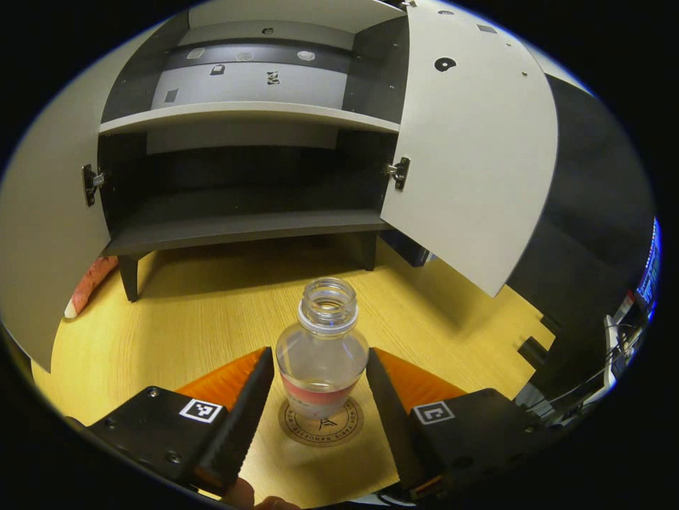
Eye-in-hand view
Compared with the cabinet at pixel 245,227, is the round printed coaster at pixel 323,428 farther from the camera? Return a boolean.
False
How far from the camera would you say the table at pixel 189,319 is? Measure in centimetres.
About 26.5 centimetres.
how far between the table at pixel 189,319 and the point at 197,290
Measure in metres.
That's roughly 0.069 metres.
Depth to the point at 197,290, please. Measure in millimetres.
Maybe 319 millimetres.
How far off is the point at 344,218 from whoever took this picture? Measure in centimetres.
About 38.0 centimetres from the camera.
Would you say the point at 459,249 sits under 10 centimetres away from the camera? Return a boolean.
False
